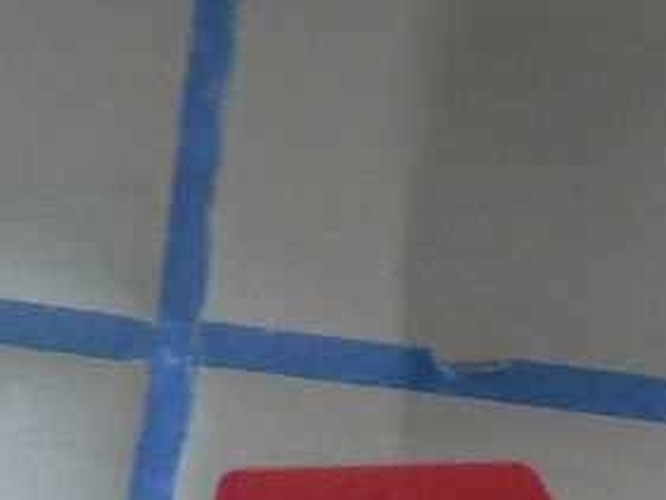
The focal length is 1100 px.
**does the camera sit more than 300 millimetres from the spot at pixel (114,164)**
no

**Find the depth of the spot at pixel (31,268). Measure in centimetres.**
approx. 22.6 centimetres

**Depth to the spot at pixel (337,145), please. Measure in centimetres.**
approx. 22.3 centimetres

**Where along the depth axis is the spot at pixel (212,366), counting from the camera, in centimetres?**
approx. 23.1 centimetres

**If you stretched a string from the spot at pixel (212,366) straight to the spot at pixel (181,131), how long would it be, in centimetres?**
approx. 4.9 centimetres

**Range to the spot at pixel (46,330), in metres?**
approx. 0.229 metres

